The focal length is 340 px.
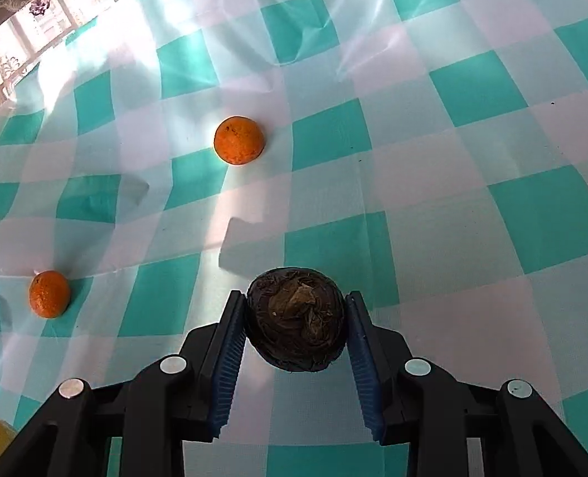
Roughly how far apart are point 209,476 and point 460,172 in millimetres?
195

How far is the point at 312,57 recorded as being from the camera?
25.9 centimetres

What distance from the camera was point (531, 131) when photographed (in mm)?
164

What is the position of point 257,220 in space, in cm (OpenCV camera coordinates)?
(-2.3, -1.1, 21.1)

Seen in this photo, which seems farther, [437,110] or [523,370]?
[437,110]

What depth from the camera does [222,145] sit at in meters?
0.244

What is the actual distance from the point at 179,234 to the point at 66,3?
1170 mm

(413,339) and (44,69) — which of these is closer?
(413,339)

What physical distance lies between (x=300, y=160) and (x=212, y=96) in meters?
0.112

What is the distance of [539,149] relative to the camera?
0.508 feet

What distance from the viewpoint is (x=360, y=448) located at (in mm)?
107

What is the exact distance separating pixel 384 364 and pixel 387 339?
1.2 cm

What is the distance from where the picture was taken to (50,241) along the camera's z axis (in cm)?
24.2

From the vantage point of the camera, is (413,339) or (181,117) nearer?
(413,339)

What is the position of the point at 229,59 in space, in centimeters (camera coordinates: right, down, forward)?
(-5.6, -15.4, 26.5)

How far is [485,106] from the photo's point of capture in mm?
189

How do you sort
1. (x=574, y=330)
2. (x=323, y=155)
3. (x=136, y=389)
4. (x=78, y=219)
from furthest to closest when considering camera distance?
1. (x=78, y=219)
2. (x=323, y=155)
3. (x=574, y=330)
4. (x=136, y=389)

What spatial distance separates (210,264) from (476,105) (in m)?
0.200

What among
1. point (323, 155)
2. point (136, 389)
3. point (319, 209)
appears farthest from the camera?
point (323, 155)

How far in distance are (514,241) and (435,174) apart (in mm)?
62

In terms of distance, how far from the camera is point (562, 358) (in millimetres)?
94

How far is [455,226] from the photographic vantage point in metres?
0.152

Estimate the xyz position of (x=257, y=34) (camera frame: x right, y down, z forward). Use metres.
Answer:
(-0.031, -0.172, 0.252)
